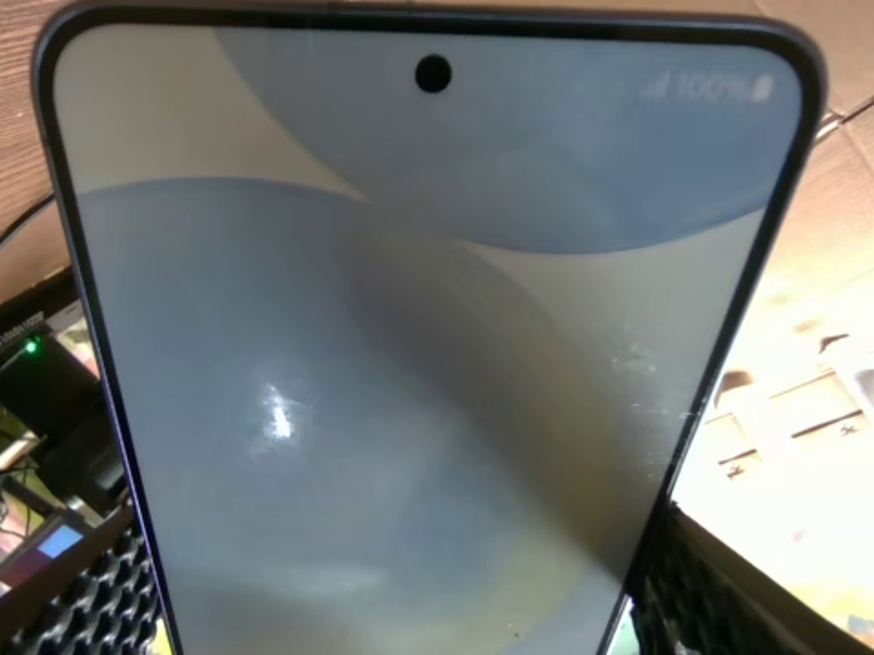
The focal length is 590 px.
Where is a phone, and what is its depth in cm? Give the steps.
Location: (425, 210)
Endpoints: (91, 329), (734, 329)
Size in the image = 734 - 91 = 643 px
Physical size: about 7.6 cm
Distance = focal length * physical size / size in the image = 590 * 7.6 / 643 = 7.0 cm
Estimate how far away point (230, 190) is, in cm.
6.3
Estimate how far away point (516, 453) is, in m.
0.078
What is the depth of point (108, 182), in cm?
6.3
